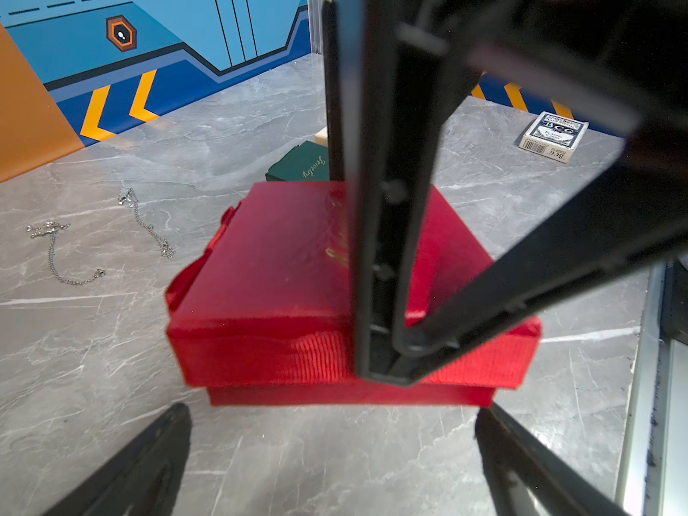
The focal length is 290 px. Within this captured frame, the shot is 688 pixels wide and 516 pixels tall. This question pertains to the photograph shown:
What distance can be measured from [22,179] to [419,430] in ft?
1.926

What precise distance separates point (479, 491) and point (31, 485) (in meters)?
0.294

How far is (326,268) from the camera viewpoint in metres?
0.078

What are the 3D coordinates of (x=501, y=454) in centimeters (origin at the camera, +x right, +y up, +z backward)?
(4.5, -5.3, -8.6)

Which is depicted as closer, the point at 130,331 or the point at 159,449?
the point at 159,449

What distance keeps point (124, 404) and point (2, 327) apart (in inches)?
6.10

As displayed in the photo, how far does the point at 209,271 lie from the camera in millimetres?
76

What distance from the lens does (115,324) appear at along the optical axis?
258mm

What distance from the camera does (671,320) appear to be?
26.1cm

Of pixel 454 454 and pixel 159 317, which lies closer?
pixel 454 454

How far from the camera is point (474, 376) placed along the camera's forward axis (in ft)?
0.240

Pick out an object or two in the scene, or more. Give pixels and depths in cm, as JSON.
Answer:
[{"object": "green jewelry box", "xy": [298, 165], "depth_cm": 34.9}, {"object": "card pack", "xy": [552, 134], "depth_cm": 42.1}]

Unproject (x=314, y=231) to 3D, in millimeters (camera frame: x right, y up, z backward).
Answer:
(-10, 8, -93)

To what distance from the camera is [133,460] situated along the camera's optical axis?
6.7 centimetres

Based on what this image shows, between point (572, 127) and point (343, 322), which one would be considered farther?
point (572, 127)

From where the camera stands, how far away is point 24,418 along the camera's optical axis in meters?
0.210

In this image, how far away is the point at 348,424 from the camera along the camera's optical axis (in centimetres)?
21.3

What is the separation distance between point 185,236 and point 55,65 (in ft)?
1.176
